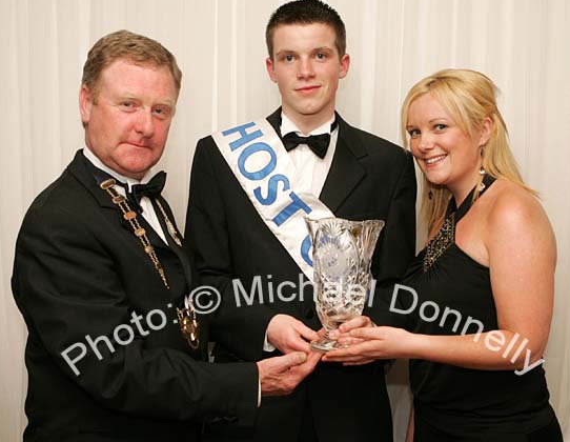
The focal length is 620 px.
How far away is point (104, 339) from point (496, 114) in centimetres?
120

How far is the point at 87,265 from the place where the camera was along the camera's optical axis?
1.39m

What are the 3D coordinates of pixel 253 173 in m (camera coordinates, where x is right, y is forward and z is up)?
(-0.10, 1.92, 0.15)

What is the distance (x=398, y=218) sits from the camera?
1863mm

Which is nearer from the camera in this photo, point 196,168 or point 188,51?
point 196,168

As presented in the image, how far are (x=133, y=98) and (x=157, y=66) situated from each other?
0.35 ft

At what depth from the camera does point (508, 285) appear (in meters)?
1.55

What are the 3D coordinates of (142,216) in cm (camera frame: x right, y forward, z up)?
(-36, 159, 1)

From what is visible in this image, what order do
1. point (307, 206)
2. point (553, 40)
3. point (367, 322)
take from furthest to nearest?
point (553, 40)
point (307, 206)
point (367, 322)

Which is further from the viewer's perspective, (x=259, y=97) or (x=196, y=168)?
(x=259, y=97)

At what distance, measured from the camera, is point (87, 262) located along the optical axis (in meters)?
1.39

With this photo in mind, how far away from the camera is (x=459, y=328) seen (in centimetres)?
168

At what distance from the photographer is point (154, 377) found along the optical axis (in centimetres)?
140

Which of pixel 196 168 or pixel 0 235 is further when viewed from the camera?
pixel 0 235

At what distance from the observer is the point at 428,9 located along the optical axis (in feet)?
7.51

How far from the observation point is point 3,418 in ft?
8.11

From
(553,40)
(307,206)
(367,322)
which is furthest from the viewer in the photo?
(553,40)

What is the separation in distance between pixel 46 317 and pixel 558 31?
79.1 inches

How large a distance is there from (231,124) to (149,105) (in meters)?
0.82

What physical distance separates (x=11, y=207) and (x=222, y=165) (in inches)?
39.7

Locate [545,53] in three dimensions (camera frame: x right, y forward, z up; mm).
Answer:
(966, 2299, 623)

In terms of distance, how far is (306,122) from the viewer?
6.42 ft

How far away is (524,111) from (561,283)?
674 millimetres
